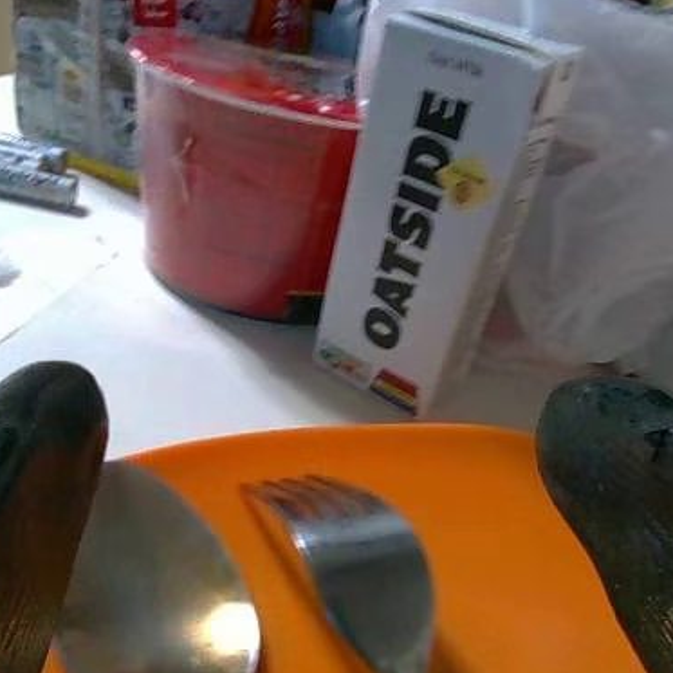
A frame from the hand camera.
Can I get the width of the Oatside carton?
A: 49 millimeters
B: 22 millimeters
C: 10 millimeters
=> A
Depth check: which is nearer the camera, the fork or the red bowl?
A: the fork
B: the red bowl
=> A
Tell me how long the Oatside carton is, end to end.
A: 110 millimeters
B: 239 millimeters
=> A
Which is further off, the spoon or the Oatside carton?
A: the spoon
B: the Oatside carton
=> B
